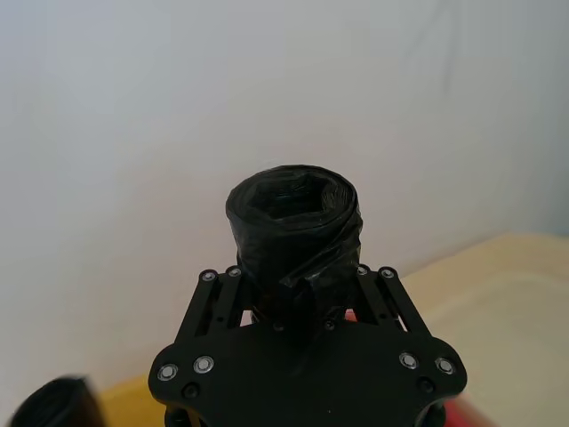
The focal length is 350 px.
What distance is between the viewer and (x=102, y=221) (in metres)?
0.31

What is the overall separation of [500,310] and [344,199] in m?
0.53

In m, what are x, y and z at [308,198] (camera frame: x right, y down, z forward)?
(0.011, -0.007, 0.150)

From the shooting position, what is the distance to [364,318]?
142 millimetres

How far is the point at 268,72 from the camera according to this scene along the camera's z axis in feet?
1.14

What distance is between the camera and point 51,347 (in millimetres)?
312

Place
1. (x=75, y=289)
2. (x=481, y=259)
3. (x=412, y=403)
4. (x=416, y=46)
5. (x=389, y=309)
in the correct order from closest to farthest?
(x=412, y=403) → (x=389, y=309) → (x=75, y=289) → (x=416, y=46) → (x=481, y=259)

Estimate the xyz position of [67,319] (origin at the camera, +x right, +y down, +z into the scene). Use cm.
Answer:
(-19.6, 9.5, 31.3)

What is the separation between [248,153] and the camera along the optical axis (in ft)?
1.18

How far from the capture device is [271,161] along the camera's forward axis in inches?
14.80

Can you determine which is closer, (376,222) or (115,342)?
(115,342)

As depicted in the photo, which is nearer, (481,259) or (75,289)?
(75,289)

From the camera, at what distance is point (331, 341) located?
0.373 feet

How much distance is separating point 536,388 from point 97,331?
0.49 m

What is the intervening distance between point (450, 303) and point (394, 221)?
0.17 meters

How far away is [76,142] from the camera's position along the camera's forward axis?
0.934 ft

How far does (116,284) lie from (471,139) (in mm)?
519

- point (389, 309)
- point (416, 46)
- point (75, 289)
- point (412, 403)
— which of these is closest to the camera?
point (412, 403)

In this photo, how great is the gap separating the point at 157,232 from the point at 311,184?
0.23m

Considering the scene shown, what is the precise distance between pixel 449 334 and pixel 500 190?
0.899 feet

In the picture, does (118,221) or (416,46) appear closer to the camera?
(118,221)

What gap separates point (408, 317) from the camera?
135mm

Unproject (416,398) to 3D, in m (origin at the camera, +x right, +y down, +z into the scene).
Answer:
(0.036, 0.051, 0.095)
